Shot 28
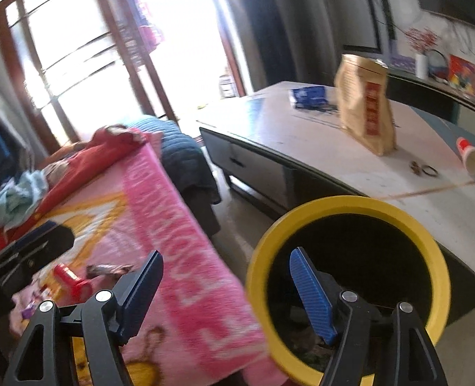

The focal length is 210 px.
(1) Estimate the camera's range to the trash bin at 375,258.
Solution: 29.2 cm or so.
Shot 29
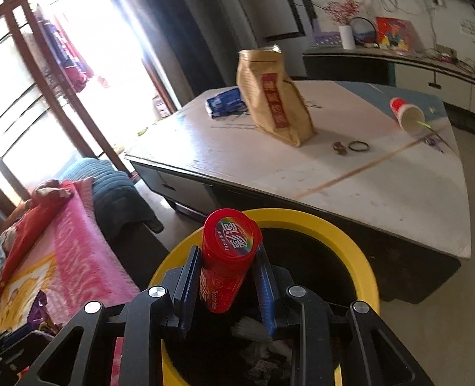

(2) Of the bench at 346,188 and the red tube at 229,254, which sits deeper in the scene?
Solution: The bench, I'd say.
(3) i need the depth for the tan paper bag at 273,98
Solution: Depth: 45.2 cm.
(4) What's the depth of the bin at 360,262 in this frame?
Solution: About 19.8 cm from the camera.
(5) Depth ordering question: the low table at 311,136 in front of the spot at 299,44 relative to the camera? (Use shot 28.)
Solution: yes
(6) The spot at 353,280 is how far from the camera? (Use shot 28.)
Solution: Estimated at 33.9 cm.
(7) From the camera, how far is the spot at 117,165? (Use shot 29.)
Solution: Roughly 161.8 cm from the viewpoint.
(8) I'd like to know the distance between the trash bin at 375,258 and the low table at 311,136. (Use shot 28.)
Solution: That's roughly 43.9 cm.
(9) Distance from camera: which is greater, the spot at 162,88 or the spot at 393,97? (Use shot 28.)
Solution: My answer is the spot at 162,88.
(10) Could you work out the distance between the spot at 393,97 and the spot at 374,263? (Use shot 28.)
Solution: Roughly 153.7 cm.
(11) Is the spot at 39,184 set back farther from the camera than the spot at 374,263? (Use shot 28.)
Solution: yes
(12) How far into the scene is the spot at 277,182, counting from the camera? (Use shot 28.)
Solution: Its depth is about 72.5 cm.
